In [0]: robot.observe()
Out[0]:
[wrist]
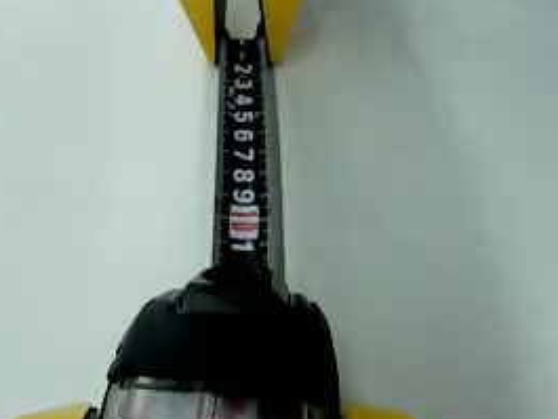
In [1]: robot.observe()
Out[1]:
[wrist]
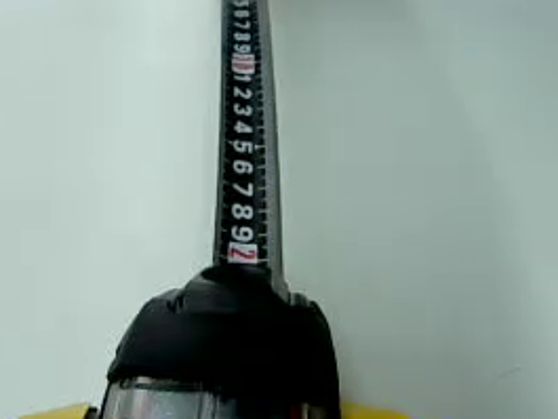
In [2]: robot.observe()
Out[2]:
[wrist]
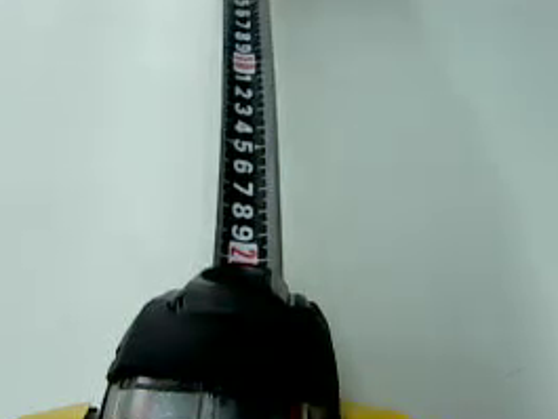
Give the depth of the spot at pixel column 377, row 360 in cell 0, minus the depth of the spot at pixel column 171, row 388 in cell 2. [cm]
8 cm
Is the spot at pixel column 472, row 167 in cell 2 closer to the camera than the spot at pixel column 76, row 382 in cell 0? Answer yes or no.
no
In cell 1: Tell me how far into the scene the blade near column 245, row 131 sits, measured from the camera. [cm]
19 cm
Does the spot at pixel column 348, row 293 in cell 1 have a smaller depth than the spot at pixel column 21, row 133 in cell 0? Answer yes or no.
yes
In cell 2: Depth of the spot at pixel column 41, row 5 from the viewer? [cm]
26 cm
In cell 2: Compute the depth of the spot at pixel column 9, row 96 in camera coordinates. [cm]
21 cm
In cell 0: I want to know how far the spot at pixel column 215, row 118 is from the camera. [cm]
20 cm
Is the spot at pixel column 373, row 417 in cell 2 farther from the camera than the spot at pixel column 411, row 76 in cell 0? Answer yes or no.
no
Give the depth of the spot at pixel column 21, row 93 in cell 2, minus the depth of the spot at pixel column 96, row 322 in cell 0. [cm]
6 cm
